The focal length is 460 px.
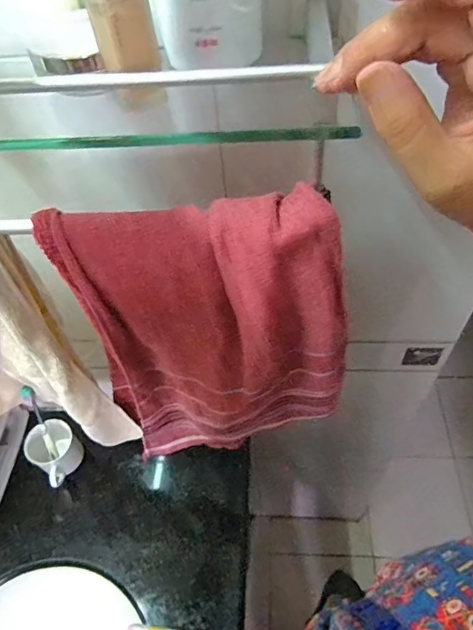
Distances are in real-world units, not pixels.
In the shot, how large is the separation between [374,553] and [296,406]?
3.797ft

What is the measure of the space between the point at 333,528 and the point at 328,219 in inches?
53.38

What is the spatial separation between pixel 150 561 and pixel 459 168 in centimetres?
73.0

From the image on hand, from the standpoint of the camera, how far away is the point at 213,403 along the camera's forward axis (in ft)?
1.582

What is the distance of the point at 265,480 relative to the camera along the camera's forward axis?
1438 millimetres

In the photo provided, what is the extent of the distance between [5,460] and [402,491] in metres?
1.204

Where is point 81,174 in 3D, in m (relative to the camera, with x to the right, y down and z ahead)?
(-0.154, -0.140, 0.459)

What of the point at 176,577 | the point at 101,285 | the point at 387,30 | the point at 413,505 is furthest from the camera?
the point at 413,505

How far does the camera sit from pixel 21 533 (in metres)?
0.764

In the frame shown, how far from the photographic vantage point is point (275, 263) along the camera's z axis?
32.8 centimetres

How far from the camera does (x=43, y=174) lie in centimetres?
45.6

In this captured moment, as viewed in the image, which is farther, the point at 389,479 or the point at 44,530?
the point at 389,479

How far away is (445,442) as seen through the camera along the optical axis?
1.521 metres

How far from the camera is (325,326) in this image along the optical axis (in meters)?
0.392

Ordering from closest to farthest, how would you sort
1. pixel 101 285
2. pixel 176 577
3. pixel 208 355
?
pixel 101 285 → pixel 208 355 → pixel 176 577

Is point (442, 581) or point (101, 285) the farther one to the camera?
point (101, 285)

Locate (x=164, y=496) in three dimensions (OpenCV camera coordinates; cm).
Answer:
(-12.0, 30.3, 76.8)

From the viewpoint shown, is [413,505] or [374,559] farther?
[413,505]

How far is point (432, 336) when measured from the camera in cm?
65.4

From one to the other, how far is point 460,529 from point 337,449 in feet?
1.474

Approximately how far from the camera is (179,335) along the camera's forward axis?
435 mm

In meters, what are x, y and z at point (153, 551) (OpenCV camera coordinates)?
(-0.132, 0.373, 0.726)

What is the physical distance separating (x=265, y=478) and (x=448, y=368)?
70.2cm
